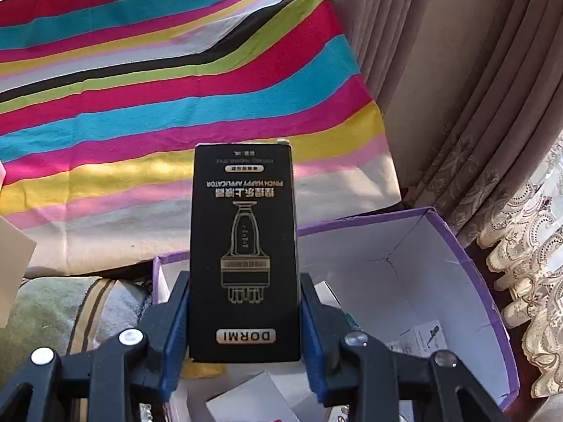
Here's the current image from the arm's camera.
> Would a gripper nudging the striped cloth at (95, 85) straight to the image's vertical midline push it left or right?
right
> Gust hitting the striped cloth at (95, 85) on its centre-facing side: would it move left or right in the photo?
left
